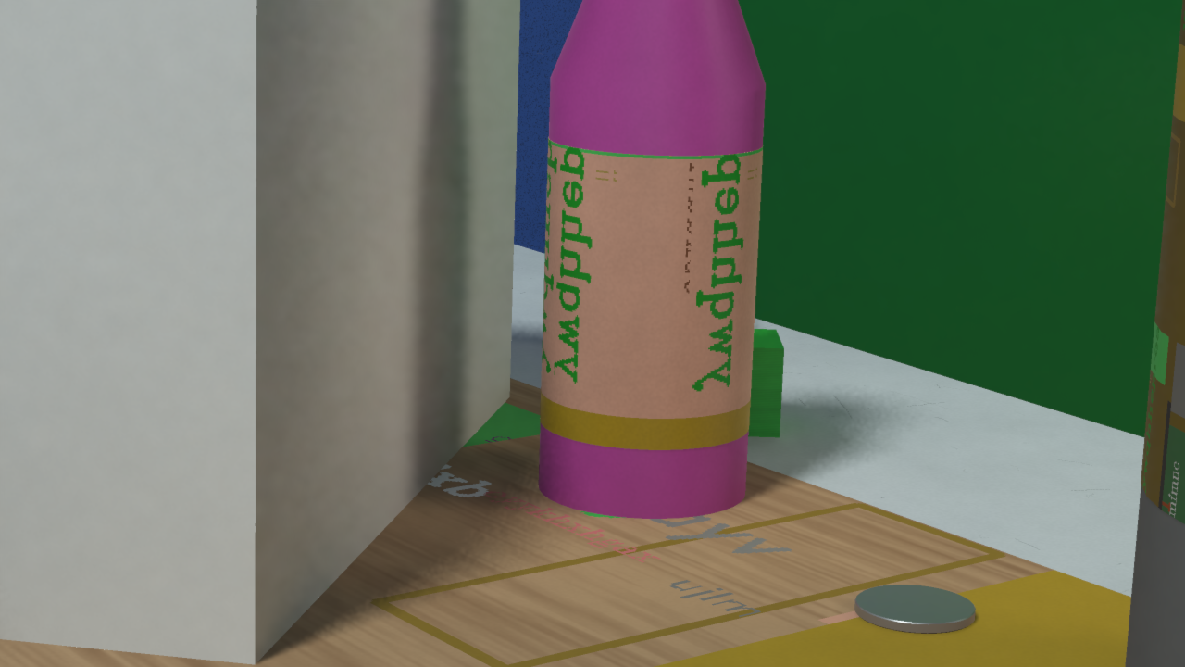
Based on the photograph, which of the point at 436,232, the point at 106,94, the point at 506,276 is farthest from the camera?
the point at 506,276

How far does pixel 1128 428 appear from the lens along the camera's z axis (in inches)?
34.31

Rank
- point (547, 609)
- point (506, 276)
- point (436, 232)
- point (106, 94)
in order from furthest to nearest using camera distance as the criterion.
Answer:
point (506, 276) → point (436, 232) → point (547, 609) → point (106, 94)

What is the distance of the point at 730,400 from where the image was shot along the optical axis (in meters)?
0.486

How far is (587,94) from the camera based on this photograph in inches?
18.48

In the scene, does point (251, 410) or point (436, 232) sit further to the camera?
point (436, 232)

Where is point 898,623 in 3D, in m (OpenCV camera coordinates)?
(0.056, 0.053, 0.418)

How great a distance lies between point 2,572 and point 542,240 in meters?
3.162

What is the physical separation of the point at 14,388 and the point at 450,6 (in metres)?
0.148

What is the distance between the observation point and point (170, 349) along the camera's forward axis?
382 millimetres

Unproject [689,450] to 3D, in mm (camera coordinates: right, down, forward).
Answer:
(20, 25, 482)

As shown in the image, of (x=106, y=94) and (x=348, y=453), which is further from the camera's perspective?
(x=348, y=453)

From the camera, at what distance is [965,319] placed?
942mm

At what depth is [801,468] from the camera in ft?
1.734

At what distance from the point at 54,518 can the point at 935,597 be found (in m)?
0.163

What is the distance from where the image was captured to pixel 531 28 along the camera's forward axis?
3.469 meters

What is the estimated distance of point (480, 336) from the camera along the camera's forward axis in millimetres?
546

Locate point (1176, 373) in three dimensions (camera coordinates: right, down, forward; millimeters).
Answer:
(90, 6, 353)

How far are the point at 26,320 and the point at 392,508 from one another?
0.111 meters

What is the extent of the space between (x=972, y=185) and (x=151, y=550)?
0.595 metres

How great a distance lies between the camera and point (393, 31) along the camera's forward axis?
45.0cm

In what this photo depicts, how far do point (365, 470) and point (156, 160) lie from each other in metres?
0.098
